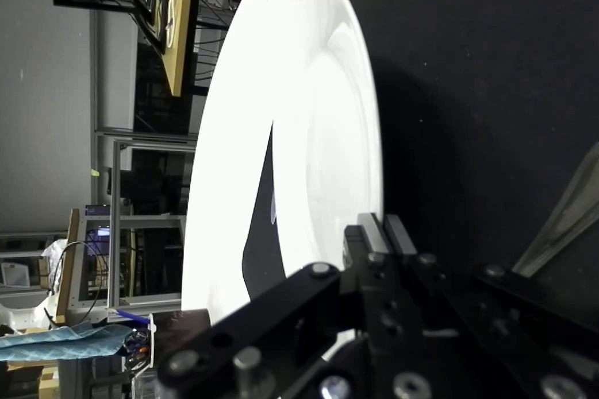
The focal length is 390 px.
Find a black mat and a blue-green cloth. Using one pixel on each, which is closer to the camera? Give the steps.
Black mat: at (515, 72), depth ≈ 17.0 cm
Blue-green cloth: at (38, 344), depth ≈ 141.6 cm
Compare the depths: 17.0 < 141.6
Answer: black mat
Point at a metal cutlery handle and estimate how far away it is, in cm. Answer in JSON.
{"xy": [576, 204], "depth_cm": 14.5}
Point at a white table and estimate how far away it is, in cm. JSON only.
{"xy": [222, 188], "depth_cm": 64.3}
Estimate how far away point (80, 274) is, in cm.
222.6
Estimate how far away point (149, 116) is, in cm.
413.8
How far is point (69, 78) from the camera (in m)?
3.64
